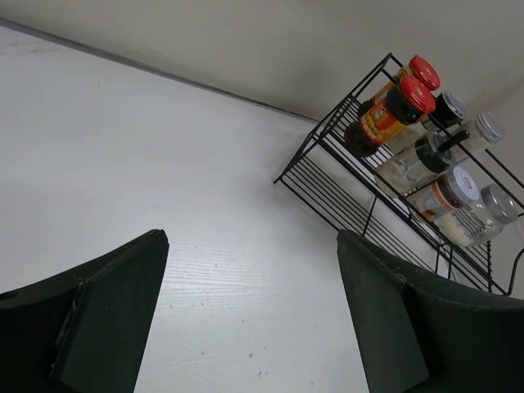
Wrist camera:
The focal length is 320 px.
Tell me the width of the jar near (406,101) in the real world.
54mm
